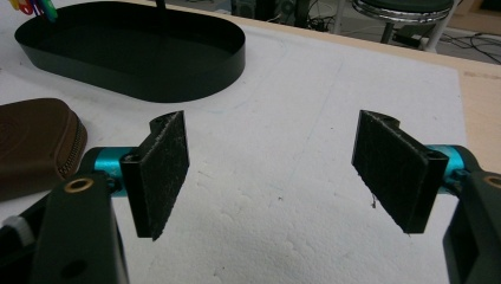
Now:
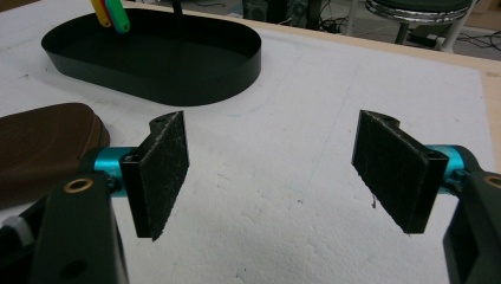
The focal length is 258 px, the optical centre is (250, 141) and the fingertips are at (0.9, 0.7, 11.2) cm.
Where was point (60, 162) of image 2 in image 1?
[32, 159]
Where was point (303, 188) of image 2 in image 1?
[283, 185]
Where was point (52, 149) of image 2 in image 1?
[23, 146]
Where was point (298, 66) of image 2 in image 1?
[282, 63]
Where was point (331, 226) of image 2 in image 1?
[310, 223]
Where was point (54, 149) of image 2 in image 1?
[26, 146]
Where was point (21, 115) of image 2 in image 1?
out of view
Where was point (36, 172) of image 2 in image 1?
[4, 170]
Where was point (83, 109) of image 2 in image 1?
[58, 105]
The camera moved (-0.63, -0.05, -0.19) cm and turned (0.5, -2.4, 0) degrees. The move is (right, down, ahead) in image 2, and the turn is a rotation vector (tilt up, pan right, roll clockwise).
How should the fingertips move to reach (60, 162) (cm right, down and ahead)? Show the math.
Same point in image 1: (32, 159)
Lens distortion: small, but the point shifts too little to triangulate reliably
Depth by eye ~ 17.7 cm
Right of the camera ~ -13.2 cm
Down from the camera ~ 1.4 cm
From the fingertips = (right, down, depth) - fingertips = (-13.2, 1.4, 17.7) - (0.9, 0.7, 11.2) = (-14.1, 0.7, 6.5) cm
Is that point where the fingertips would close? no
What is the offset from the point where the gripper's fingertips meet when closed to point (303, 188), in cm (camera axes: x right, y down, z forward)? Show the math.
Same point in image 1: (283, 185)
Lens distortion: small
With the camera's turn undone = (283, 185) rotated by (-0.5, 2.4, 0) degrees = (294, 188)
Parallax in x = 294 - 303 = -9 px, too small to triangulate
Depth by eye ~ 18.6 cm
Right of the camera = (x - centre x) * depth / focal length = (303 - 250) * 18.6 / 258 = 3.8 cm
Down from the camera = (y - centre y) * depth / focal length = (188 - 141) * 18.6 / 258 = 3.4 cm
From the fingertips = (right, down, depth) - fingertips = (3.8, 3.4, 18.6) - (0.9, 0.7, 11.2) = (2.9, 2.7, 7.4) cm
Is that point where the fingertips would close? no
